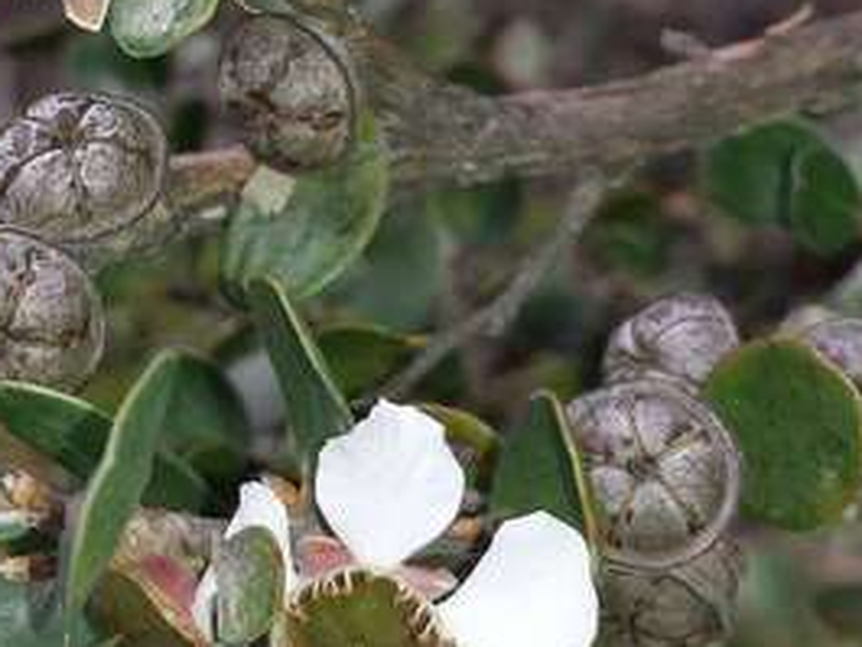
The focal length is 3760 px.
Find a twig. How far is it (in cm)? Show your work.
Position in the image: (512, 290)
Edges: (382, 395), (609, 183)
Apparent size = √((609 - 382)² + (395 - 183)²) = 311 px
Physical size ≈ 1.7 cm
Depth = focal length × physical size / apparent size = 3760 × 1.7 / 311 = 20.6 cm
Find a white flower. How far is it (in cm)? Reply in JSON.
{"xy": [398, 616], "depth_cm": 16.4}
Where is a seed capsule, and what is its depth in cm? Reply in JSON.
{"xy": [4, 313], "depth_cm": 16.1}
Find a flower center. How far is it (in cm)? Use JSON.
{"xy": [359, 632], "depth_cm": 16.4}
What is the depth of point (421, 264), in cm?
23.5
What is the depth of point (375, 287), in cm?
23.6
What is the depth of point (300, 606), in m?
0.163
